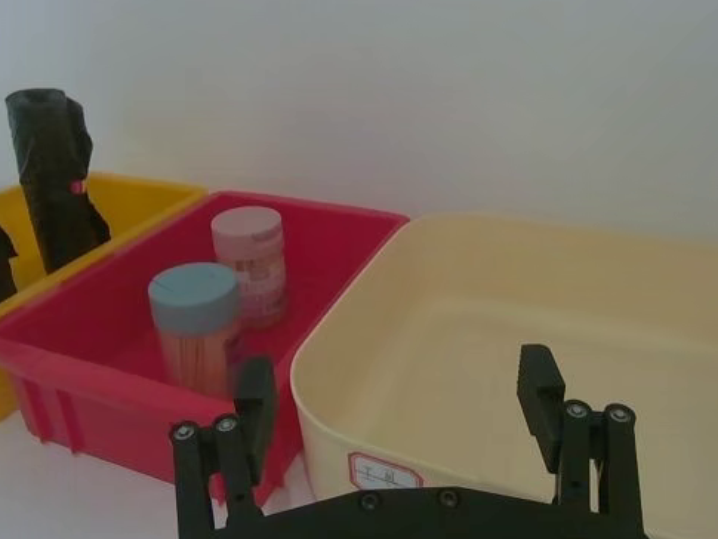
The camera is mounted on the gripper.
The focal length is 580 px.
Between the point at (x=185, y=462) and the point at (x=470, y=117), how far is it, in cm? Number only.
38.9
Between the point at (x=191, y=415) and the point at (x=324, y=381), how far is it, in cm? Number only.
7.9
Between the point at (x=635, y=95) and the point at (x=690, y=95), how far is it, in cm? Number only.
3.7
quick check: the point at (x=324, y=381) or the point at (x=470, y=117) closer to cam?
point at (x=324, y=381)
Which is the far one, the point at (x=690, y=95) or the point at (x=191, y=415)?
point at (x=690, y=95)
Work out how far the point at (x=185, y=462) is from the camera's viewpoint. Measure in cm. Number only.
14.3
